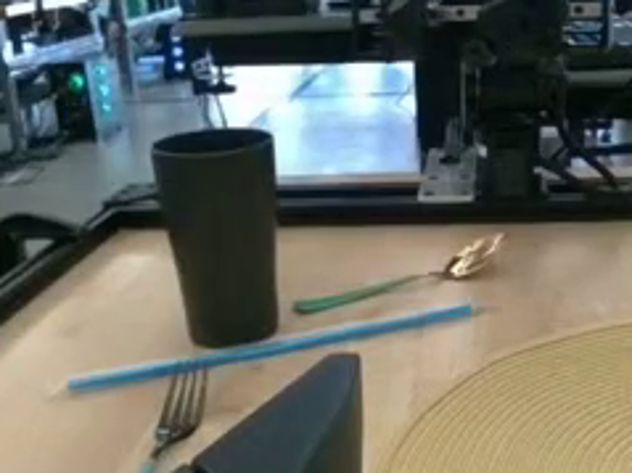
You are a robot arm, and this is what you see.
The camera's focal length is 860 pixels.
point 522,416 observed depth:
44.7cm
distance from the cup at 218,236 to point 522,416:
21.3cm
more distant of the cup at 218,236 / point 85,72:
point 85,72
